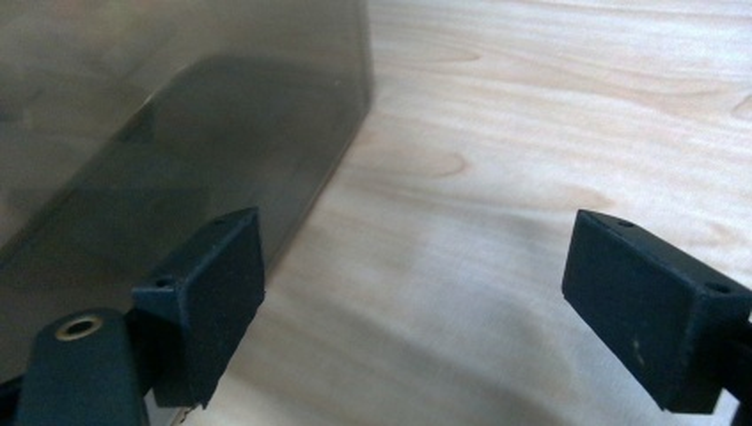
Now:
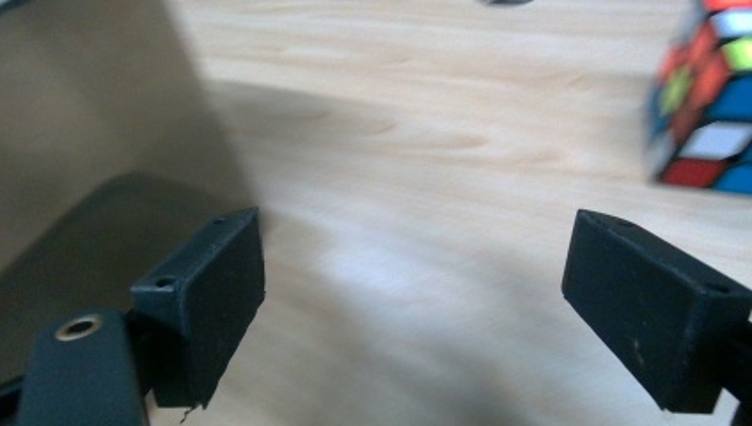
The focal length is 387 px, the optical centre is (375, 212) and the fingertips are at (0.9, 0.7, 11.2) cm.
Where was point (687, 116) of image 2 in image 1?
out of view
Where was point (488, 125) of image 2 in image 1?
[610, 175]
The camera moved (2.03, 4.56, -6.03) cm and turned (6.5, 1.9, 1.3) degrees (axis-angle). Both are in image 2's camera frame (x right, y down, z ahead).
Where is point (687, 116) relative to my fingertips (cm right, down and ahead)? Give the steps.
Same point in image 1: out of view, so can't triangulate
Depth ≈ 14.3 cm
Right of the camera ≈ 11.7 cm
Down from the camera ≈ -3.6 cm
From the fingertips = (right, down, depth) - fingertips = (11.7, -3.6, 14.3) - (0.9, 0.7, 11.2) = (10.8, -4.3, 3.1) cm
Would the fingertips close on that exact spot? no
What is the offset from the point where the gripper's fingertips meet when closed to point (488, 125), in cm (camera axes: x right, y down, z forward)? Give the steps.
Same point in image 1: (610, 175)
Lens distortion: small
Corrected for the turn = (610, 175) rotated by (-6.5, -1.9, -1.3) degrees = (591, 214)
Shift in x = 591 - 488 = 103 px
Pixels from centre = 591 - 375 = 216 px
Depth = (focal length * move right - pixels from centre * move ahead) / shift = (387 * 2.03 - 216 * (-6.03)) / 103 = (785.61 - (-1302.48)) / 103 = 2088.09 / 103 = 20.3 cm
Right of the camera = (x - centre x) * depth / focal length = (488 - 375) * 20.3 / 387 = 5.9 cm
Down from the camera = (y - centre y) * depth / focal length = (125 - 212) * 20.3 / 387 = -4.6 cm
From the fingertips = (right, down, depth) - fingertips = (5.9, -4.6, 20.3) - (0.9, 0.7, 11.2) = (5.0, -5.3, 9.1) cm
Would the fingertips close on that exact spot? no
